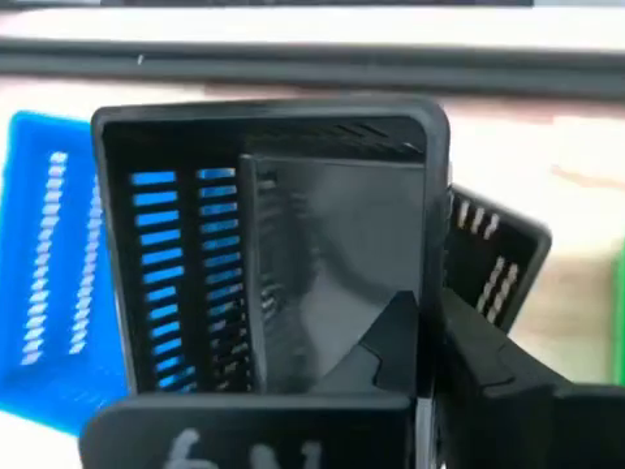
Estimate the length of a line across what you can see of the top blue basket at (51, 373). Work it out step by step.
True span ~ 15.8 cm
Opposite edges: (47, 425), (85, 123)
Apparent span = sqrt((85 - 47)**2 + (425 - 123)**2) = 304 px
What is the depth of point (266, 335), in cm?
16.3
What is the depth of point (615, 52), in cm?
20.7
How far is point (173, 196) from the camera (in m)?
0.138
